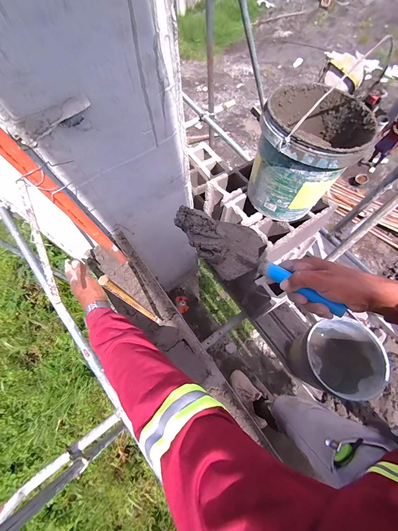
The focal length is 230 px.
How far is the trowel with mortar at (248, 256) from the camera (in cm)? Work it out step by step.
Edge pixels: (177, 211), (346, 311)
Real size ~ 36.3 cm
Size in pixels = sqrt((346 - 177)**2 + (311 - 211)**2) = 196 px
Depth = focal length * real size / size in pixels = 230 * 36.3 / 196 = 42.6 cm
